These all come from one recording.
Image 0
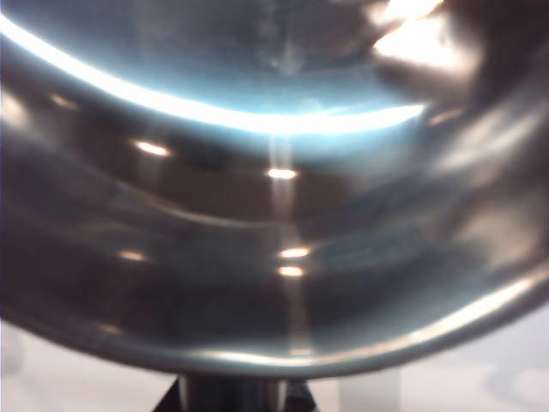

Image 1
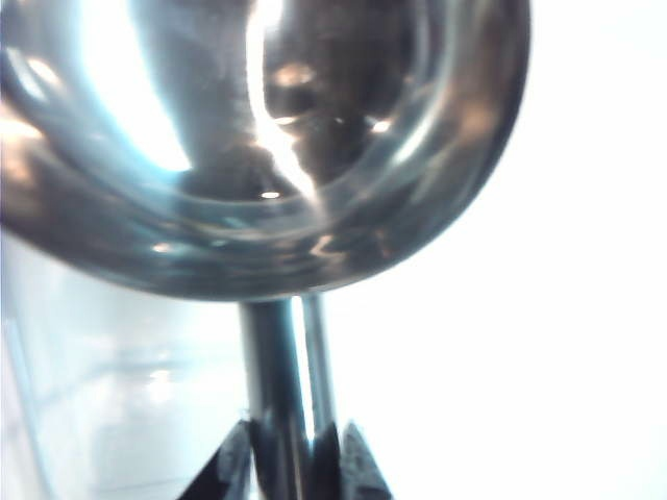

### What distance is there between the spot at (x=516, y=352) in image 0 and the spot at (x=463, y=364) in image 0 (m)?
0.017 m.

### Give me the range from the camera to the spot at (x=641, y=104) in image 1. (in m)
0.180 m.

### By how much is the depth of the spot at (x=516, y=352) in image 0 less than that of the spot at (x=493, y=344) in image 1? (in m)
0.059 m.

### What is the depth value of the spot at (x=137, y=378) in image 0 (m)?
0.158 m.

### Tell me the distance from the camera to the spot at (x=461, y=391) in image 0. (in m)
0.137 m.

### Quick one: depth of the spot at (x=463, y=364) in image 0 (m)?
0.130 m.

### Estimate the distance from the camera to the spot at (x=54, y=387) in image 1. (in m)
0.146 m.

